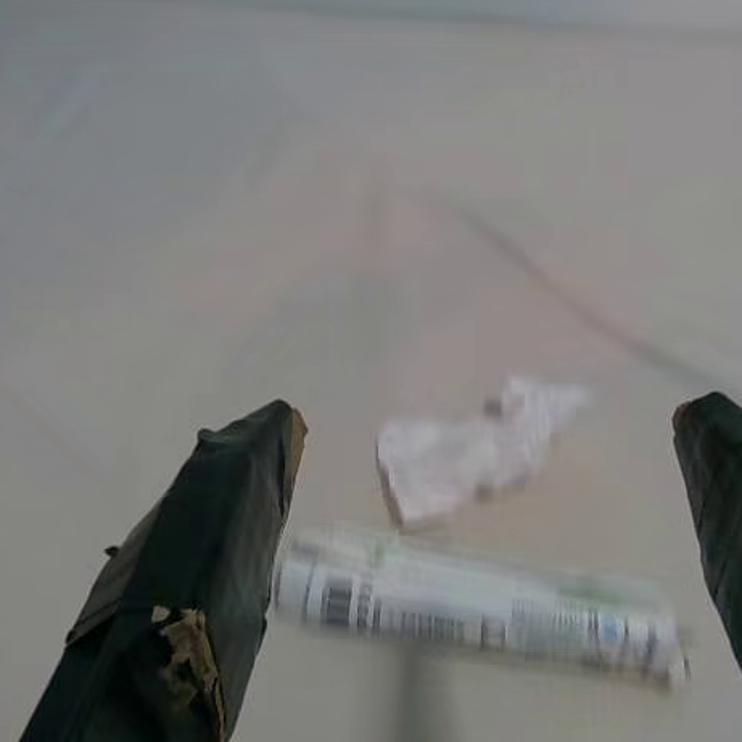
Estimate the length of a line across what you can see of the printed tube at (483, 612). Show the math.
True span ~ 3.0 cm
Edge pixels: (477, 649), (492, 561)
Apparent span = sqrt((492 - 477)**2 + (649 - 561)**2) = 89 px
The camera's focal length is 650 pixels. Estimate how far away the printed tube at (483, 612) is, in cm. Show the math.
Distance = focal length * true span / apparent span = 650 * 3.0 / 89 = 21.9 cm
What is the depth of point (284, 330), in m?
0.34
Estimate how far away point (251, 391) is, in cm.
30.7
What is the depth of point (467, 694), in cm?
21.4
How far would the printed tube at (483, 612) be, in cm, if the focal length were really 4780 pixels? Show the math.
Distance = focal length * true span / apparent span = 4780 * 3.0 / 89 = 161.1 cm
